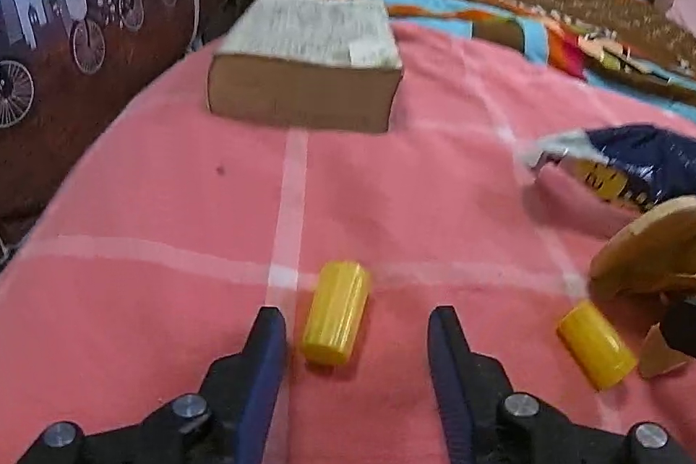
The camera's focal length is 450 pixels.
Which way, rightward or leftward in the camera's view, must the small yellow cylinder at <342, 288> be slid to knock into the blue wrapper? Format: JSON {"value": "rightward"}
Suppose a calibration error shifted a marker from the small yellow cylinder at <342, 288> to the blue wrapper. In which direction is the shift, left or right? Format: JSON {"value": "right"}
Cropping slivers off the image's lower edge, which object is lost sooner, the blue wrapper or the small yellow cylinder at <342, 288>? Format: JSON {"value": "the small yellow cylinder"}
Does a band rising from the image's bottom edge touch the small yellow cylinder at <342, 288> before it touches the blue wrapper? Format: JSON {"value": "yes"}
